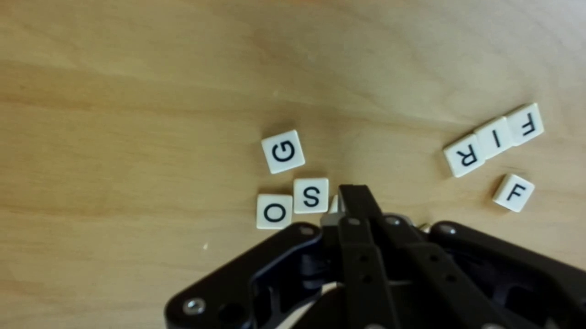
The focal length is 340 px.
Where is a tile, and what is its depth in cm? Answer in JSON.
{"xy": [281, 145], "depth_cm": 16.9}
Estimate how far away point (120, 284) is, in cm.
18.1
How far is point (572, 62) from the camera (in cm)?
18.5
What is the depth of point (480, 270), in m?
0.11
